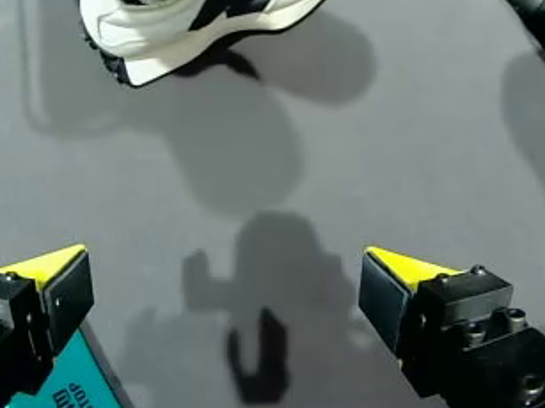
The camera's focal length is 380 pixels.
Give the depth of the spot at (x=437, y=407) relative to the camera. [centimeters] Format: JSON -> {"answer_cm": 30.0}
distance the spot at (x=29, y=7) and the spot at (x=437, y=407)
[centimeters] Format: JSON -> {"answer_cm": 62.0}
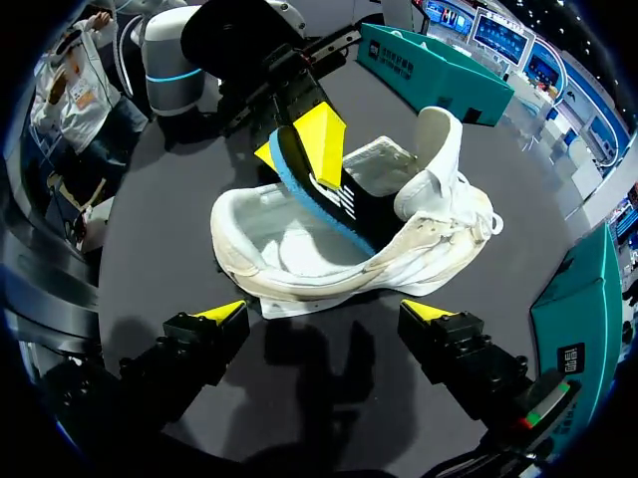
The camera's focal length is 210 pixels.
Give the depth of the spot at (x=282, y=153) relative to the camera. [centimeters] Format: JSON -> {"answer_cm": 9.0}
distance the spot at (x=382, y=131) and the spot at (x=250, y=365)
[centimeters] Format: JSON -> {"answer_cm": 37.1}
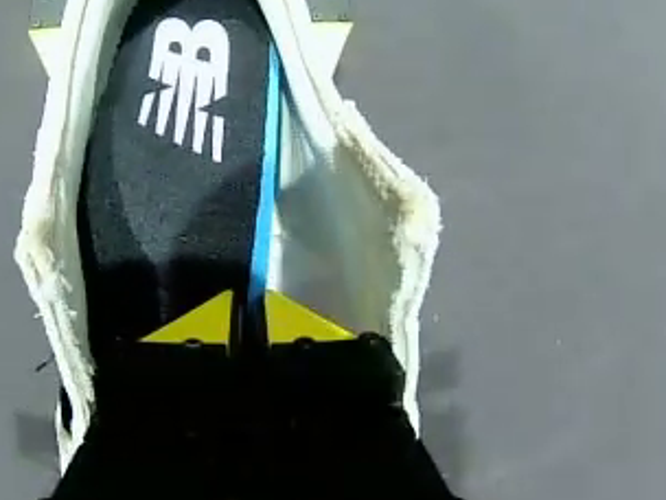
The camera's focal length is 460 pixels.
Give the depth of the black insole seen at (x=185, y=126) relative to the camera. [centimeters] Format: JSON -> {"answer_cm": 12.6}
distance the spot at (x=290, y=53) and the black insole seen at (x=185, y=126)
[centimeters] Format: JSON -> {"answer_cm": 3.9}
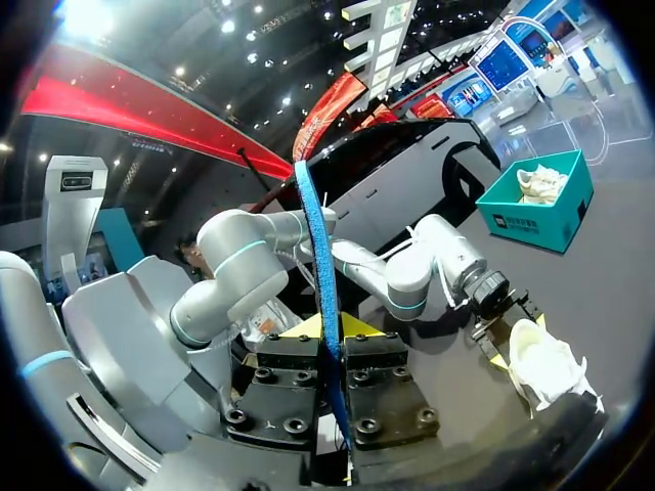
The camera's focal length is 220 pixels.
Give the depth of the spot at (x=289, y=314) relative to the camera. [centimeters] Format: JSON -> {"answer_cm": 125.0}
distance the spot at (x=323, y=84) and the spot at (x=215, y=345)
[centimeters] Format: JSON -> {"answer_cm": 769.0}
